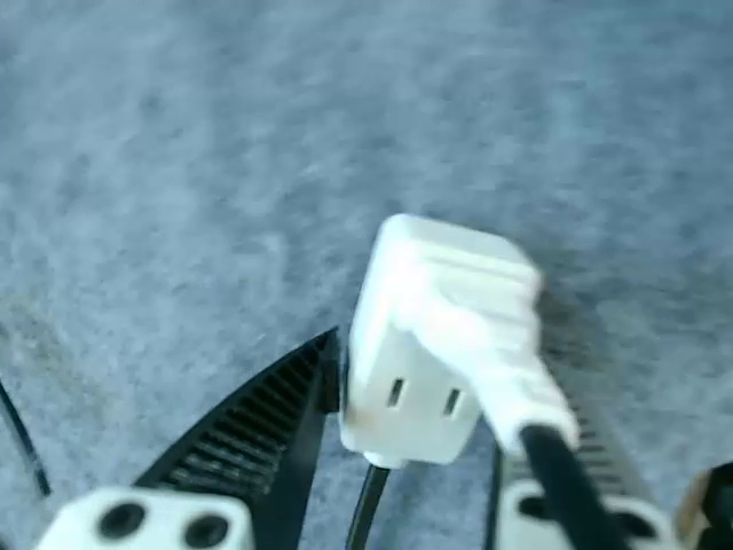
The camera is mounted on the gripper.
depth of point <407, 162>
(A) 0.061 metres
(B) 0.102 metres
Answer:
(B)
please estimate depth for point <657, 287>
(A) 0.099 metres
(B) 0.159 metres
Answer:
(A)
What's the camera's distance to point <724, 157>?
(A) 0.172 metres
(B) 0.089 metres
Answer:
(B)
what depth is point <562, 105> at
(A) 0.187 metres
(B) 0.092 metres
Answer:
(B)
